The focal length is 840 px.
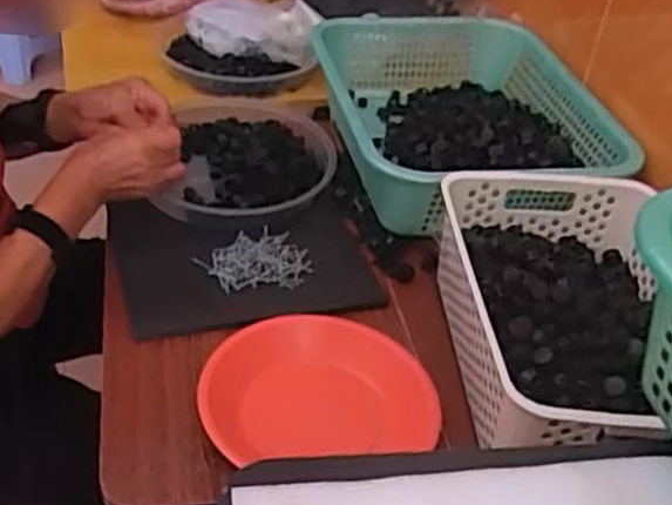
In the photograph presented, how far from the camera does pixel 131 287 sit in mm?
807

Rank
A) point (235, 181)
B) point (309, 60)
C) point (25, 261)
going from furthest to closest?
point (309, 60), point (235, 181), point (25, 261)

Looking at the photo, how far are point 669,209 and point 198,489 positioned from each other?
1.344 feet

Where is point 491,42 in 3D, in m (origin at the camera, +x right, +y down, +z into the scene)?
(0.209, -0.283, 1.194)

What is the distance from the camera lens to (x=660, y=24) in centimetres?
114.9

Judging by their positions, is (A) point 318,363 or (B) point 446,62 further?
(B) point 446,62

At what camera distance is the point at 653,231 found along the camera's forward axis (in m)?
0.412

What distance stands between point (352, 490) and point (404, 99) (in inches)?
33.57

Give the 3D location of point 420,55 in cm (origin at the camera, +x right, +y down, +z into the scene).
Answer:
(11.3, -27.0, 119.7)

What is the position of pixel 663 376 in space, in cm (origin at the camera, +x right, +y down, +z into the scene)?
(16.0, 6.2, 43.4)

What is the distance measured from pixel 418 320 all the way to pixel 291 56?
1.627 feet

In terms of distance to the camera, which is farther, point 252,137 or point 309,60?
point 309,60

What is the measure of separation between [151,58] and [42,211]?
468mm

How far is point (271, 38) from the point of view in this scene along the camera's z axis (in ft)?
3.827

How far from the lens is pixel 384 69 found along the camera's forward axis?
1.194 metres

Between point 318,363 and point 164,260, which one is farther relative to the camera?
point 164,260

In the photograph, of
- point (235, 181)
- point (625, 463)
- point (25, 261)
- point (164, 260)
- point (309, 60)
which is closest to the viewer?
point (625, 463)

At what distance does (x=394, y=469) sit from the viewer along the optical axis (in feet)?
1.328

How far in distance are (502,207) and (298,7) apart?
1.643ft

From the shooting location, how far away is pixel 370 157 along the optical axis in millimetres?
888

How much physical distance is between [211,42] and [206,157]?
263 mm

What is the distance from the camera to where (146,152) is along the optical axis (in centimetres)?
78.0

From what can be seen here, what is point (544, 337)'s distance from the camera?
699 mm
